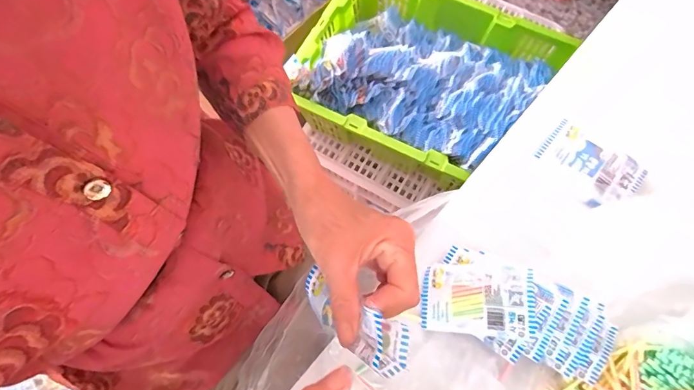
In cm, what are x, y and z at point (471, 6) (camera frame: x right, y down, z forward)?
(24.0, -36.4, 75.5)

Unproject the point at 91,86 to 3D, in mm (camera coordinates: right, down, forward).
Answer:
(-144, -61, 219)

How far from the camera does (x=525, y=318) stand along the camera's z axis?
34.4cm

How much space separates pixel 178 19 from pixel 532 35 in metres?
0.711

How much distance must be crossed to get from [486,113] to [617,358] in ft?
1.435

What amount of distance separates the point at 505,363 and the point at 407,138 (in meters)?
0.408

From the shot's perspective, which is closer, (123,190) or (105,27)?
(105,27)

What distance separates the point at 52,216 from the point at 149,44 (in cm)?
11.6

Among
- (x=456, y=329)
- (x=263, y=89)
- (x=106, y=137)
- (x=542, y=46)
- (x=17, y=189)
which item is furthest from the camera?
(x=542, y=46)

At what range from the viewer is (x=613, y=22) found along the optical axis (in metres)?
1.863

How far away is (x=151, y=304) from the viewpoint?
1.059 feet

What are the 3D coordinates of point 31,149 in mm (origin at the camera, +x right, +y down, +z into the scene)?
(-162, -23, 199)

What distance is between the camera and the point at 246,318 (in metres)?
0.487

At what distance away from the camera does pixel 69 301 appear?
23.7cm

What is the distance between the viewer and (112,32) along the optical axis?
213 millimetres

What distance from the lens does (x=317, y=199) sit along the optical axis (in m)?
0.276

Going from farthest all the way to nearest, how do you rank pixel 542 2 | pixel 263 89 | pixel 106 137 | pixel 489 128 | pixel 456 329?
pixel 542 2
pixel 489 128
pixel 456 329
pixel 263 89
pixel 106 137

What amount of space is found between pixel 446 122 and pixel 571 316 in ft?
1.355

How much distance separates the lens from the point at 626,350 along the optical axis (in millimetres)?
352

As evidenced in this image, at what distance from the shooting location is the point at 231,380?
1.579 ft

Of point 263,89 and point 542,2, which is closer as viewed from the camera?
point 263,89

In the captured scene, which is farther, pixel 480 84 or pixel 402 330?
pixel 480 84

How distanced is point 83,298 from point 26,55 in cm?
14.4
